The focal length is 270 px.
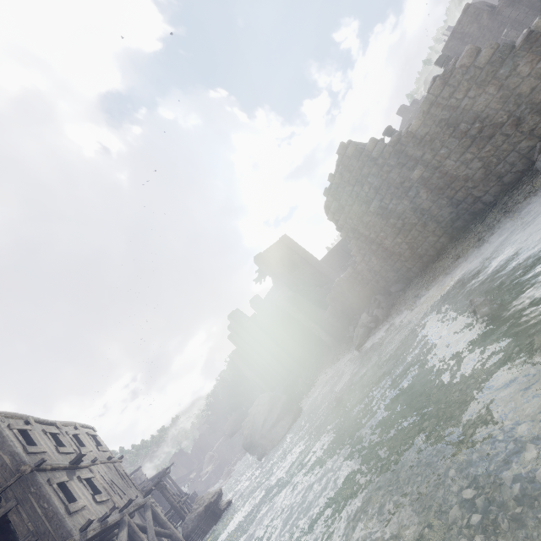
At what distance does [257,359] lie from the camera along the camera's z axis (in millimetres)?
44688

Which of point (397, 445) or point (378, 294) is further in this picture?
point (378, 294)

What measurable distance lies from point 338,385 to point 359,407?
19.2 feet

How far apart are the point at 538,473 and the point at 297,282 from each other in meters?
29.3

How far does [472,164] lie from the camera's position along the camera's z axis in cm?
1076

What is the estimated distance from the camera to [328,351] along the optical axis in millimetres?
26516

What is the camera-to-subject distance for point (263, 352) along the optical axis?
127ft

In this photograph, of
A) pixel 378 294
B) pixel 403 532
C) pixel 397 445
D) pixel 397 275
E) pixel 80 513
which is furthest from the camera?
pixel 378 294

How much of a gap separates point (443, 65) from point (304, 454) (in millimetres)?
18957

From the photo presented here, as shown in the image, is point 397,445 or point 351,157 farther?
point 351,157

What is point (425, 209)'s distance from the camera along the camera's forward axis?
12.9 metres

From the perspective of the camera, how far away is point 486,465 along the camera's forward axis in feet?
13.3

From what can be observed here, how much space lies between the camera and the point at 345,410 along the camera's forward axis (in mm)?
12664

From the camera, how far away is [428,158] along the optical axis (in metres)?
11.7

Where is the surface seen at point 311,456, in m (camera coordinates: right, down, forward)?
(1.85, 8.39, 12.23)

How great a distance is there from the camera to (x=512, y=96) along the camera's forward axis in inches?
357

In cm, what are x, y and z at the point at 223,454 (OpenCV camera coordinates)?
(-1176, 4609, 6781)

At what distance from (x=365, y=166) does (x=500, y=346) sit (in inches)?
409

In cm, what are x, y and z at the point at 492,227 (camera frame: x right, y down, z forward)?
(824, -159, 1005)

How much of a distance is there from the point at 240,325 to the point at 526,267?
35133mm

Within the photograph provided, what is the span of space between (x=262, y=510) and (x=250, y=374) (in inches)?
1609

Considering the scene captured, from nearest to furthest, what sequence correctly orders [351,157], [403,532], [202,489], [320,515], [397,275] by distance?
[403,532] → [320,515] → [351,157] → [397,275] → [202,489]

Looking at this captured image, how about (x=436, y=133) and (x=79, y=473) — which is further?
(x=79, y=473)
